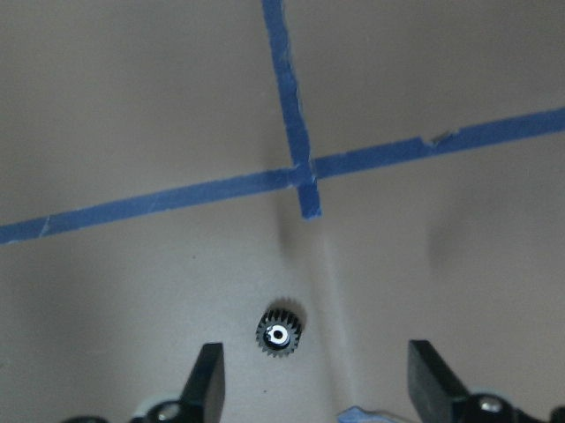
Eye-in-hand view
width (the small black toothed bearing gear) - 0.8 in
